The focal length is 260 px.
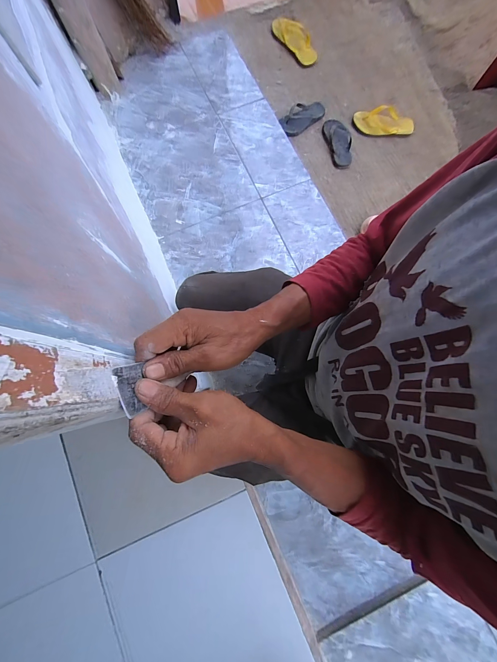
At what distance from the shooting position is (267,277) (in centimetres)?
57.2

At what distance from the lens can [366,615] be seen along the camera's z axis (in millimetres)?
658

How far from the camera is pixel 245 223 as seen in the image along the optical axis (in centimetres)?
89.8

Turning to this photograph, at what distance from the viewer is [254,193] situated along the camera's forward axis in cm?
92.8

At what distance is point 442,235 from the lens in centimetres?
22.0

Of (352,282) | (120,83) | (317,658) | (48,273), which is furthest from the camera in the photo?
(120,83)

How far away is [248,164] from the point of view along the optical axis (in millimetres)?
941

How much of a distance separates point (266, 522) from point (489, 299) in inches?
29.30

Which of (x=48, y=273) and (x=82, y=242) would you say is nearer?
(x=48, y=273)

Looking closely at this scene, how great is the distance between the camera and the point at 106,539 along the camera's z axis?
2.134ft

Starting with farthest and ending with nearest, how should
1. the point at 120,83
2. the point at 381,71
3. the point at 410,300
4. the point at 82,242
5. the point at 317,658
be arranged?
the point at 381,71
the point at 120,83
the point at 317,658
the point at 82,242
the point at 410,300

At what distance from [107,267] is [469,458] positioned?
397mm

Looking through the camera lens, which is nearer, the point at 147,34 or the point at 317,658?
the point at 317,658

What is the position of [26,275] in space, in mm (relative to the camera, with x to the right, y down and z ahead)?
(-143, -36, 167)

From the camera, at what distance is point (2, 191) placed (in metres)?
0.180

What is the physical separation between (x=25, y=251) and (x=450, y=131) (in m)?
1.513

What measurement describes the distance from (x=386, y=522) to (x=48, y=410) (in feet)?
1.111

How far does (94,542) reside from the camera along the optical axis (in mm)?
652

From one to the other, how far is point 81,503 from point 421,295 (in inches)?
35.84

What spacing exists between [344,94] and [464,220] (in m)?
1.255

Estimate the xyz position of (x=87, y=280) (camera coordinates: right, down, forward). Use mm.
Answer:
(-157, -50, 253)

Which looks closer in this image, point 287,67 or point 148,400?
point 148,400

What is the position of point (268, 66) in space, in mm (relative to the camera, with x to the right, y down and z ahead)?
(81, -1091, 1072)
